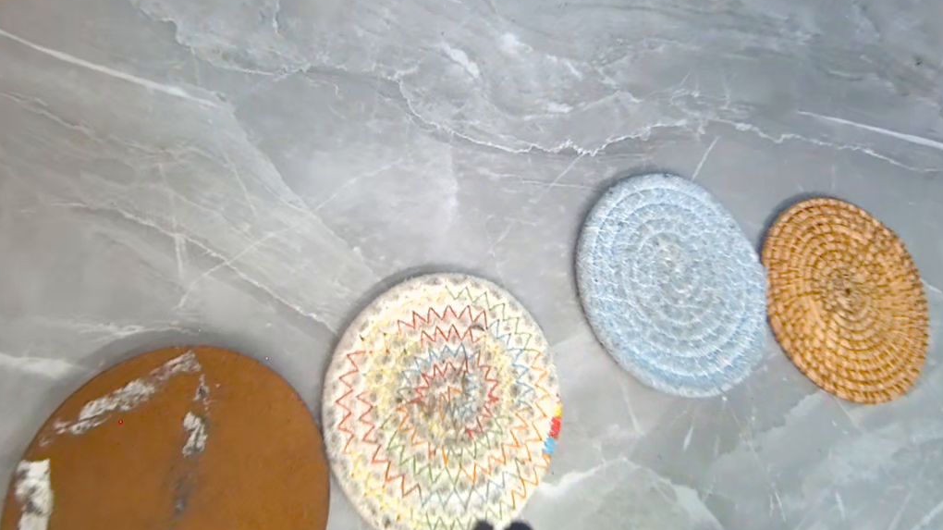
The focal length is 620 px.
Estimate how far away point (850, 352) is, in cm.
33.5
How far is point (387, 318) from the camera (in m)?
0.274
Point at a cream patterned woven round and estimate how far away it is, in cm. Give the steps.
Pixel: (441, 398)
Endpoints: (323, 411), (560, 411)
Size in the image = 560 - 323 = 237 px
Real size: about 10.3 cm
Distance = focal length * real size / size in the image = 620 * 10.3 / 237 = 26.9 cm
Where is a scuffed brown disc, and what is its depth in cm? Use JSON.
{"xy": [164, 522], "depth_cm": 22.5}
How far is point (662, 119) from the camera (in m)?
0.356
